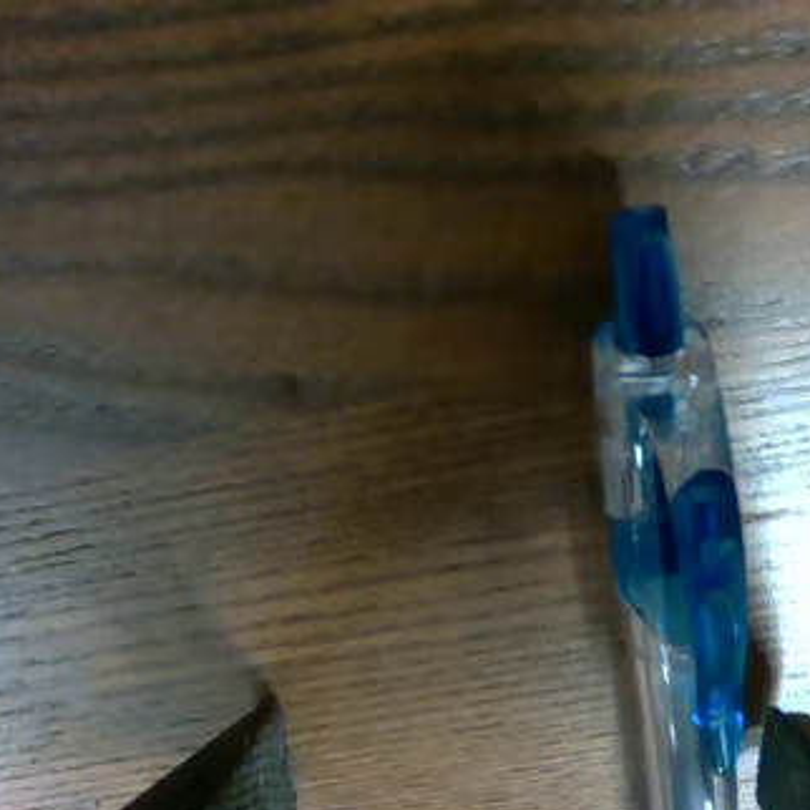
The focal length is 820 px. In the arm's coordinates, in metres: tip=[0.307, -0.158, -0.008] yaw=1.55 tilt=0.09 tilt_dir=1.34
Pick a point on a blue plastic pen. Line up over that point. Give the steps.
Blue plastic pen: pixel (665, 431)
Spot straight below the gripper: (527, 729)
Gap right in the picture ≈ 0.011 m
Gap up in the picture ≈ 0.044 m
Picture right, in the arm's axes = (cos(yaw), sin(yaw)) = (cos(1.55), sin(1.55)) = (0.021, 1.000)
Picture up, in the arm's axes = (-sin(yaw), cos(yaw)) = (-1.000, 0.021)
Move = gap right · picture right + gap up · picture up = 0.011 · (0.021, 1.000) + 0.044 · (-1.000, 0.021) = (-0.044, 0.012) m
Goal = tip + move = (0.307, -0.158) + (-0.044, 0.012) = (0.263, -0.146) m
Length of the move = √((-0.044)² + 0.012²) = 0.046 m
Lined up to begin with (within 0.02 m)? 0.046 ≥ 0.02, so no
